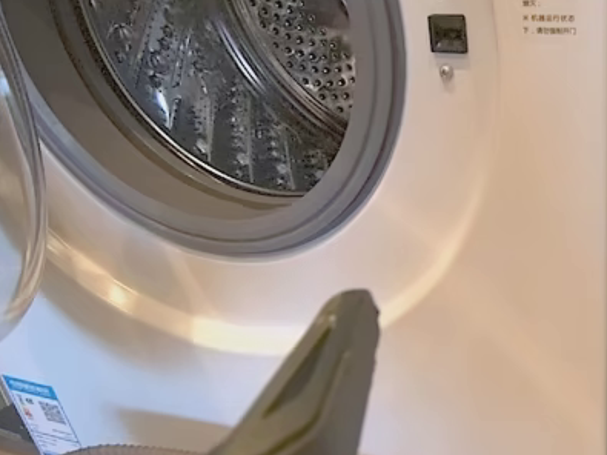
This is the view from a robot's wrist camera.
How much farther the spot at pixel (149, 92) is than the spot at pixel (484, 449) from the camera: 0.104 meters.
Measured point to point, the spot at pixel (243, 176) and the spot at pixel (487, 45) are 0.267 meters apart.
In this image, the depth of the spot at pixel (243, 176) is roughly 0.623 meters.
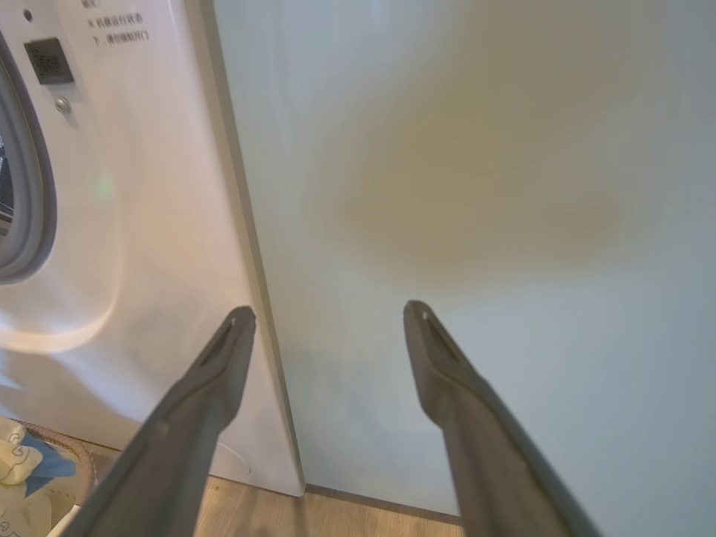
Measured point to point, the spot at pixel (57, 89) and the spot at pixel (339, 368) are 0.238 meters apart.
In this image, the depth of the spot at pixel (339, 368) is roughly 0.257 meters.
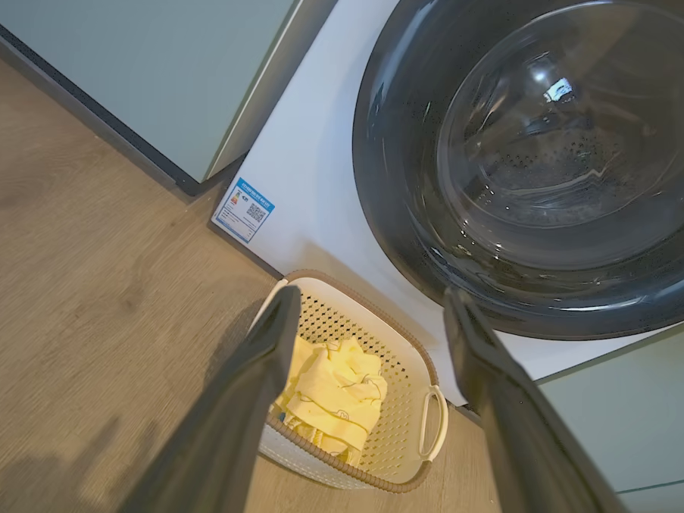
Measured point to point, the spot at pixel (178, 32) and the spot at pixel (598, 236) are 0.583 meters apart.
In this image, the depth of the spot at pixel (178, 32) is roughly 0.461 meters.
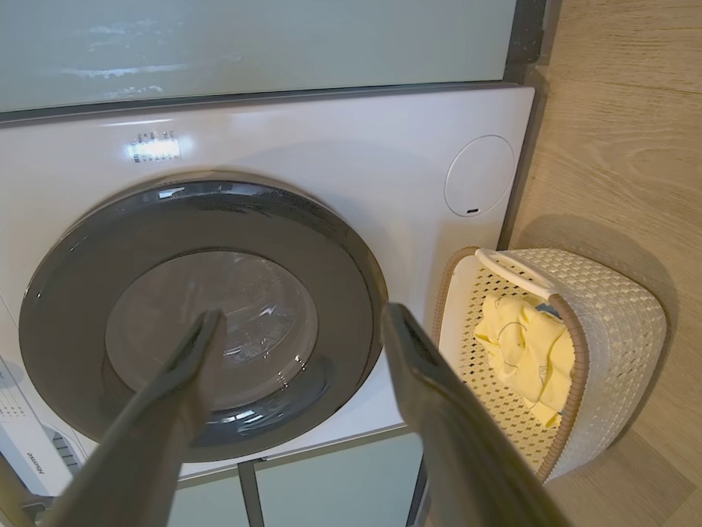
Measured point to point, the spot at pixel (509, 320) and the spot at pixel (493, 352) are 0.077 meters apart.
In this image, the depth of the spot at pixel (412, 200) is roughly 0.524 meters.
